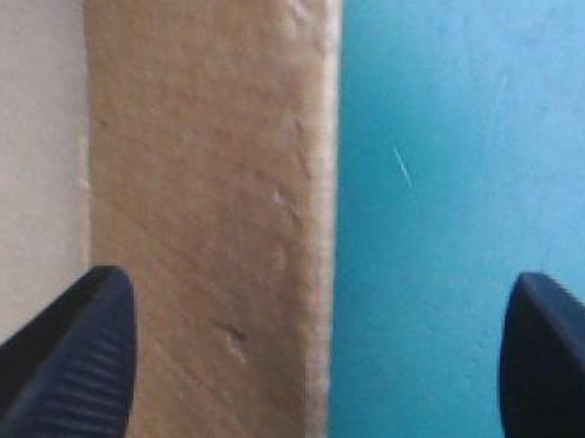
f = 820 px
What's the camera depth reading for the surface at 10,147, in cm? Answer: 22.9cm
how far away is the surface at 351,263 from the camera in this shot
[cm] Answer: 23.2cm
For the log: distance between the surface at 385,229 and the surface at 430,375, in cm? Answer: 4.4cm
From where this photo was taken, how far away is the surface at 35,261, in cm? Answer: 23.7cm
